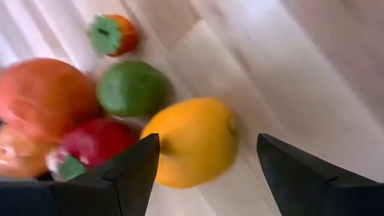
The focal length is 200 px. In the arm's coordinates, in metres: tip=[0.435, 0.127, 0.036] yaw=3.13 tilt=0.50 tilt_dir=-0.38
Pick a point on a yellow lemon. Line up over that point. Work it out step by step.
Yellow lemon: at (192, 141)
Where the gripper would land: (212, 142)
Offset right in the image ~ -0.010 m
Offset up in the image ~ 0.001 m
Image right, in the arm's axes = (cos(yaw), sin(yaw)) = (cos(3.13), sin(3.13)) = (-1.000, 0.012)
Image up, in the arm's axes = (-sin(yaw), cos(yaw)) = (-0.012, -1.000)
Move = offset right * image right + offset up * image up = -0.010 * (-1.000, 0.012) + 0.001 * (-0.012, -1.000) = (0.010, -0.001) m
Goal = tip + move = (0.435, 0.127) + (0.010, -0.001) = (0.445, 0.126) m
Length of the move = sqrt(0.010**2 + (-0.001)**2) = 0.010 m
Lined up already (within 0.02 m)? 0.010 < 0.02, so yes
